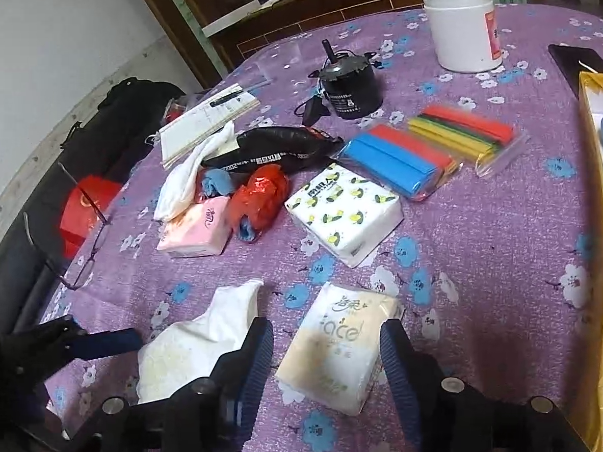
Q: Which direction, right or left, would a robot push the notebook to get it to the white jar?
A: Right.
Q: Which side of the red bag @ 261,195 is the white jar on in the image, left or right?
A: Right.
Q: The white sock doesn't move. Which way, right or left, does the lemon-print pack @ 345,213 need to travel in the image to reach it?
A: Left.
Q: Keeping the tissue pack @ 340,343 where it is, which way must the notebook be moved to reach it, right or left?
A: Right.
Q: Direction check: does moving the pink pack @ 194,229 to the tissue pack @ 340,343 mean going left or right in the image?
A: Right.
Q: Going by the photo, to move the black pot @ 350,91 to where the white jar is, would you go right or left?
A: Right.
